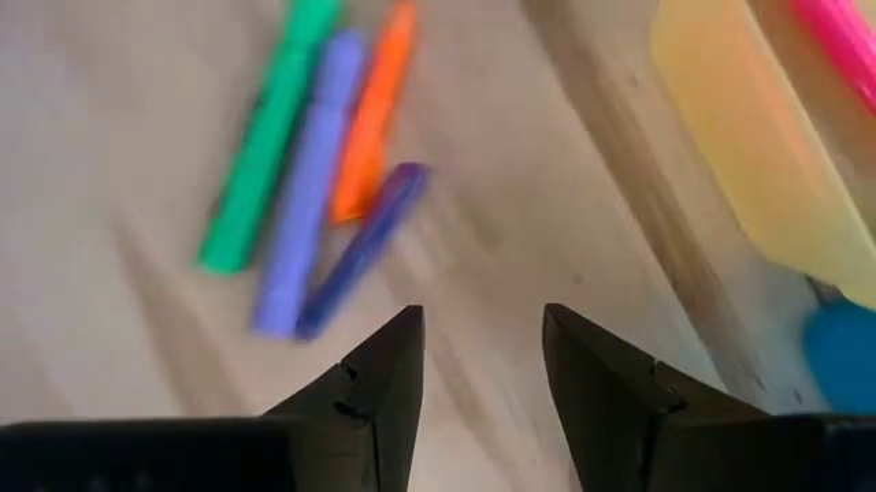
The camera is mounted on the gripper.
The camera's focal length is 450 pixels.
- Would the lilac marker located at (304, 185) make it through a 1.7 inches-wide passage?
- yes
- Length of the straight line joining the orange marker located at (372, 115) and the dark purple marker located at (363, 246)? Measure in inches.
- 2.0 inches
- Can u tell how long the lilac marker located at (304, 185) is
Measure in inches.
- 4.7 inches
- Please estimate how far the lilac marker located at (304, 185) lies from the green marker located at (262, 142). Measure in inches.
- 0.9 inches
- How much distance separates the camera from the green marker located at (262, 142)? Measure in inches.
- 6.5 inches
